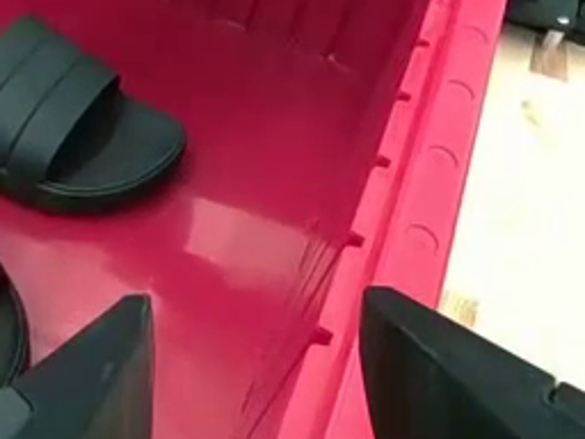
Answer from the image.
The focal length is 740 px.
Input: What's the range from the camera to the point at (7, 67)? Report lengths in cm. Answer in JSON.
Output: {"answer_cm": 38.6}
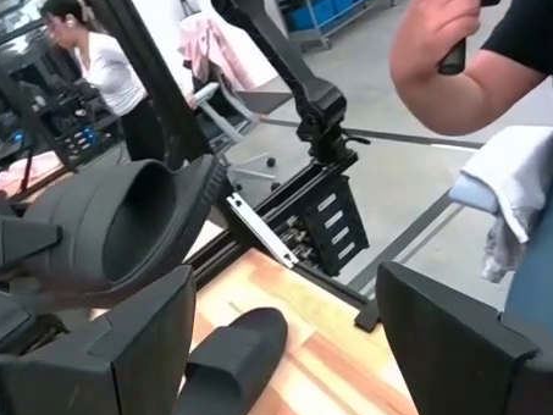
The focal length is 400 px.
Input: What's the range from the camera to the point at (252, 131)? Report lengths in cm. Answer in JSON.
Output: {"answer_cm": 364.7}
